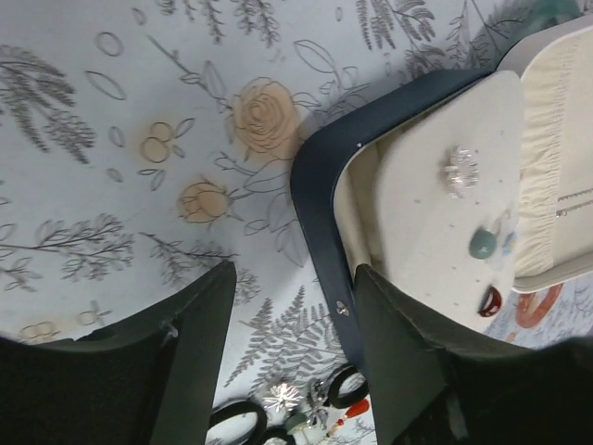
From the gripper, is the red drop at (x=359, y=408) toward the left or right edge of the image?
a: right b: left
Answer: a
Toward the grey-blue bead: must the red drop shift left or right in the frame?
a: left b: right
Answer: b
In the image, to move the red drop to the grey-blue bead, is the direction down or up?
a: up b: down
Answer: a
